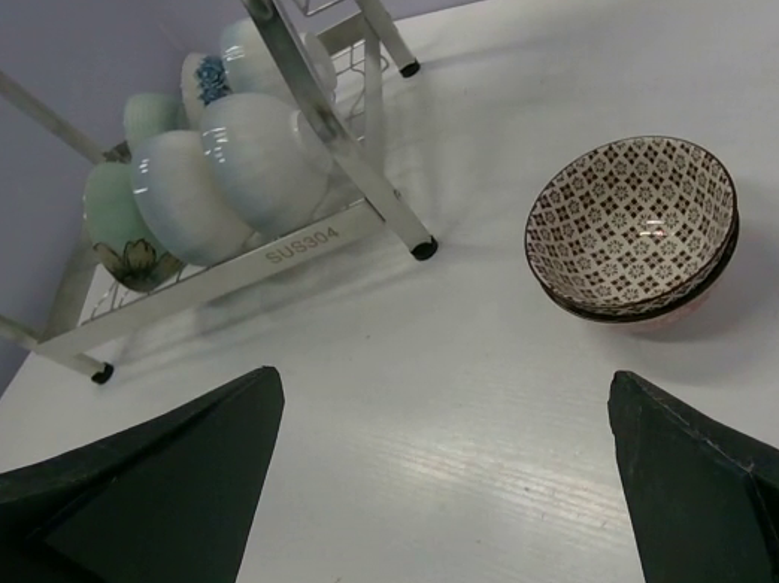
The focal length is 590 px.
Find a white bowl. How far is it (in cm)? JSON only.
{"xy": [179, 200], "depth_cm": 46.2}
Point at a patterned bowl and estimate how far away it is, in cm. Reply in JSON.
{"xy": [627, 231], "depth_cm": 37.8}
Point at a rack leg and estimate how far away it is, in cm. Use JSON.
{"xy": [369, 6], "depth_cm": 57.2}
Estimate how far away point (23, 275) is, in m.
0.732
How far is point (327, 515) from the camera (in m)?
0.403
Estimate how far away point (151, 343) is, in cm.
59.6
